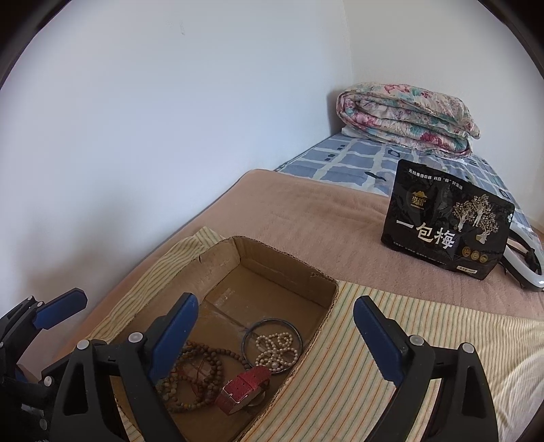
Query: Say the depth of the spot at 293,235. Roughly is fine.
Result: around 38cm
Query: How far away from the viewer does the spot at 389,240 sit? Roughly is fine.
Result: around 32cm
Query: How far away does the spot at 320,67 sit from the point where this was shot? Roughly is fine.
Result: around 70cm
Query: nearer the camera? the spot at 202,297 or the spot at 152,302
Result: the spot at 152,302
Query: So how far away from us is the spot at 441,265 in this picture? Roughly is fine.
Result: around 27cm
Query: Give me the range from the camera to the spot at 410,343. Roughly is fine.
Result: around 6cm
